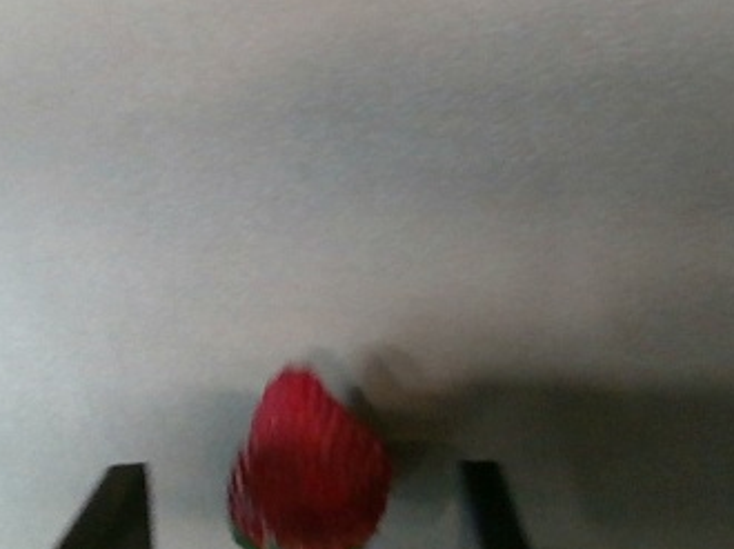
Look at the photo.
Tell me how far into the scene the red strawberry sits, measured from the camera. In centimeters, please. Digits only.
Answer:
15.6
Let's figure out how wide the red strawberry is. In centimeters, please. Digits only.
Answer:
3.1
